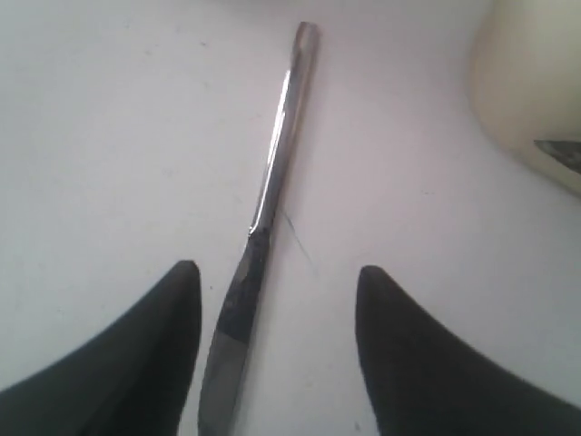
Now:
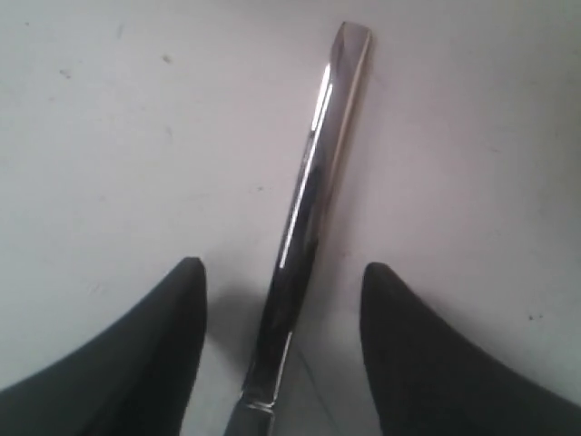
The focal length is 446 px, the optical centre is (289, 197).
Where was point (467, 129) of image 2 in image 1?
[393, 97]
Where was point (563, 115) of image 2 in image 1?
[453, 88]
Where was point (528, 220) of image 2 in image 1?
[432, 150]
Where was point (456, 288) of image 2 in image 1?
[387, 191]
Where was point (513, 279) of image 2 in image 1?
[424, 186]
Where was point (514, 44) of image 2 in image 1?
[421, 48]
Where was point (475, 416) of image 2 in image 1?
on the gripper
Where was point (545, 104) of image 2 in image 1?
[441, 82]
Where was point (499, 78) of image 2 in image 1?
[412, 67]
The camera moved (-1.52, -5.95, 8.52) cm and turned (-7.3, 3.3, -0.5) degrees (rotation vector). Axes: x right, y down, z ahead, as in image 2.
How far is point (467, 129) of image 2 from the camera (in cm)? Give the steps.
In image 1: (393, 97)
Lens distortion: small
With the camera's turn undone = (393, 97) rotated by (7.3, -3.3, 0.5) degrees = (371, 38)
Disparity in x = 371 - 467 = -96 px
Pixels from centre = 371 - 289 = 82 px
Depth = (focal length * move right - pixels from centre * move ahead) / disparity = (446 * (-1.52) - 82 * 8.52) / (-96) = (-677.92 - 698.64) / (-96) = -1376.56 / (-96) = 14.3 cm
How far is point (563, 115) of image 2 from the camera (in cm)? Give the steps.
In image 1: (453, 88)
Lens distortion: small
With the camera's turn undone = (453, 88) rotated by (7.3, -3.3, 0.5) degrees = (431, 30)
Disparity in x = 431 - 563 = -132 px
Pixels from centre = 431 - 289 = 142 px
Depth = (focal length * move right - pixels from centre * move ahead) / disparity = (446 * (-1.52) - 142 * 8.52) / (-132) = (-677.92 - 1209.84) / (-132) = -1887.76 / (-132) = 14.3 cm
